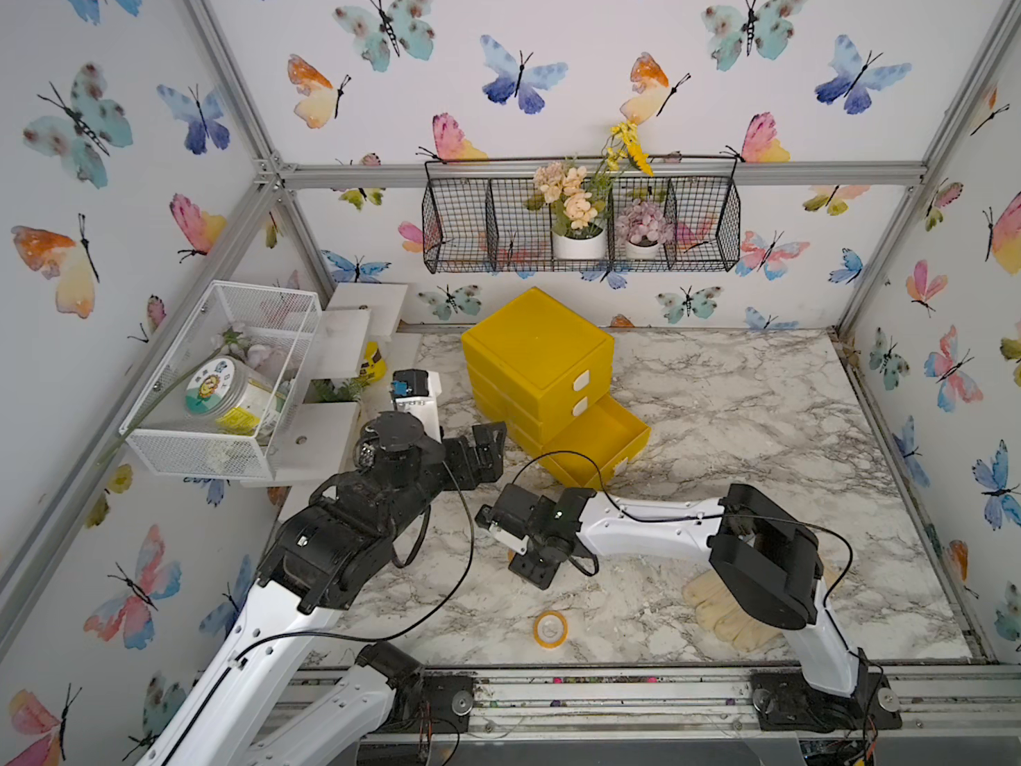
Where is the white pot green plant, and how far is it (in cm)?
(320, 391), 96.6 cm
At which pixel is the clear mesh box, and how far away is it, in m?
(259, 343), 0.762 m
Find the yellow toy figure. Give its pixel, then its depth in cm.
(373, 364), 107.8 cm
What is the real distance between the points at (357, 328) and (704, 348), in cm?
74.5
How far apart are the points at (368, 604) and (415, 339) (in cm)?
58.8
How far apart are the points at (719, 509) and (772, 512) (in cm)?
5.4
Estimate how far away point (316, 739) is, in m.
0.53
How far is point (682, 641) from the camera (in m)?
0.81
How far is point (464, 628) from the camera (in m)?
0.82
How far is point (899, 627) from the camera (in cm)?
82.9
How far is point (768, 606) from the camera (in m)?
0.51
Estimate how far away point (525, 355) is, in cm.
89.1
